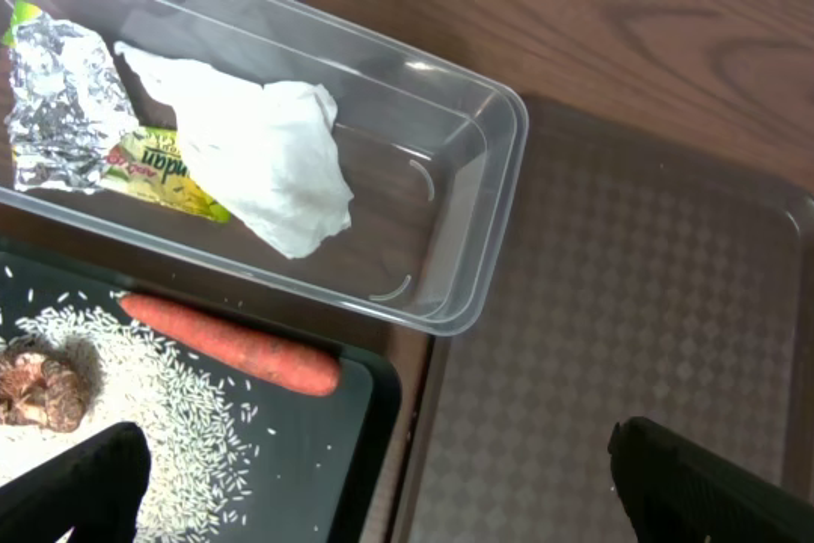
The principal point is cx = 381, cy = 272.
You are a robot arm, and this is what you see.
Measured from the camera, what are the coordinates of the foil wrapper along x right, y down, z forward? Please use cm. (-18.0, -8.8, 28.1)
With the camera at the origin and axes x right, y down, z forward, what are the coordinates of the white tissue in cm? (-7.5, -7.6, 29.2)
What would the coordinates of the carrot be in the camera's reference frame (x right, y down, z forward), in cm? (-7.0, 4.7, 28.2)
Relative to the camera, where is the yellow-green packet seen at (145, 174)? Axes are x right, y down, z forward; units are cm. (-14.0, -5.8, 28.9)
